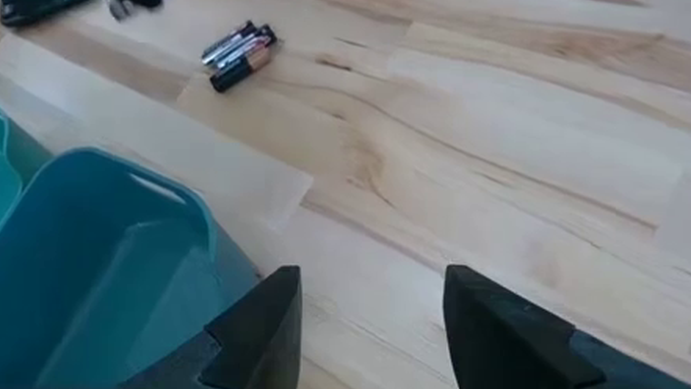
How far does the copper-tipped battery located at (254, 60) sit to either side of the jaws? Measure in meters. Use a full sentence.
To be in line with the copper-tipped battery located at (254, 60), the fingertips should slide 0.061 meters left.

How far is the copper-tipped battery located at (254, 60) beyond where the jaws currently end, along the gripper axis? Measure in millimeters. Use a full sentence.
For the fingertips to be even with the copper-tipped battery located at (254, 60), the arm must advance 303 millimeters.

